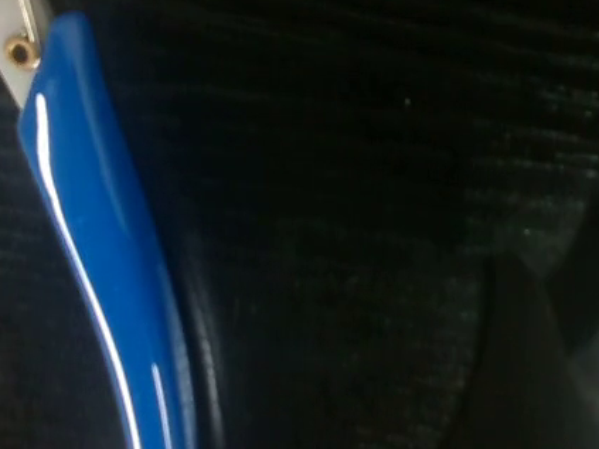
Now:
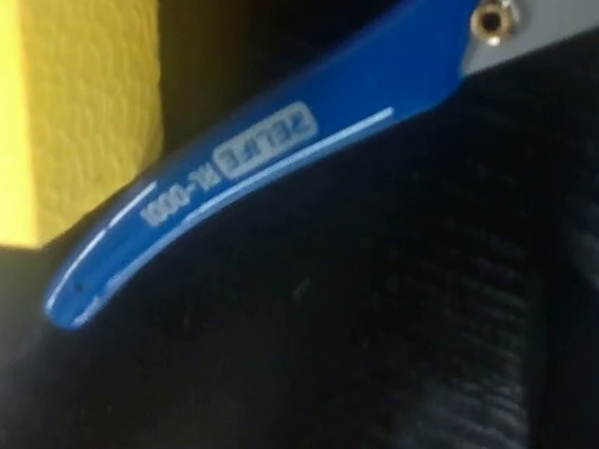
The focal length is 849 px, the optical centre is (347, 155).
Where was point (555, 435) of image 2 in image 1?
on the gripper
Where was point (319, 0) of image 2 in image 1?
out of view
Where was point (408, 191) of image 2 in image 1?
out of view
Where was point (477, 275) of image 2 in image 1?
out of view
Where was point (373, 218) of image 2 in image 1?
out of view
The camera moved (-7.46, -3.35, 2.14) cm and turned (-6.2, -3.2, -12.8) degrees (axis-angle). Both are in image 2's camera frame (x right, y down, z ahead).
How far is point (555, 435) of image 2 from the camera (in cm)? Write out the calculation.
Same point in image 1: it moves with the camera, so can't triangulate
Estimated depth ≈ 7.3 cm
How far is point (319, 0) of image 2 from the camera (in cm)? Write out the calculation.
Same point in image 1: out of view, so can't triangulate
Estimated depth ≈ 11.2 cm
